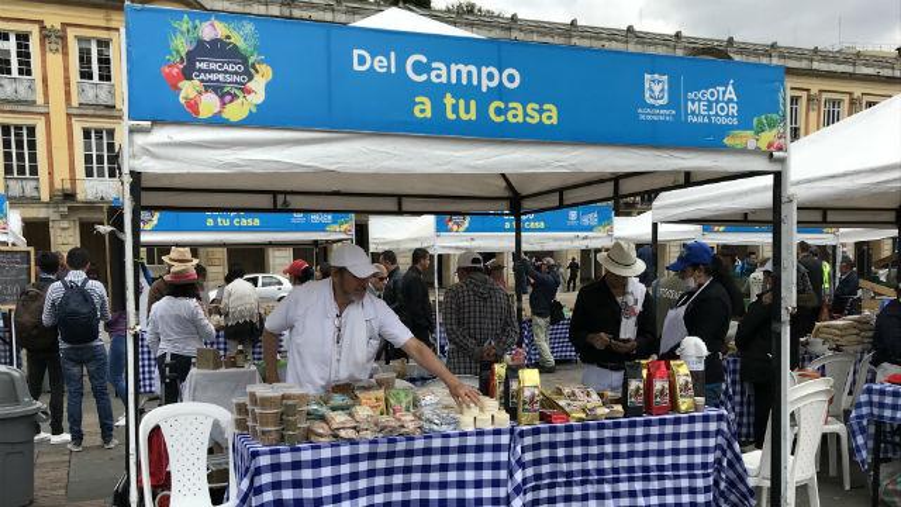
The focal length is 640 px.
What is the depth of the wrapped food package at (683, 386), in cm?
337.3
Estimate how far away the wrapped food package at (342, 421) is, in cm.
289.6
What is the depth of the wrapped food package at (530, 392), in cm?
314.8
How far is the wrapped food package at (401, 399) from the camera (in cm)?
320.3
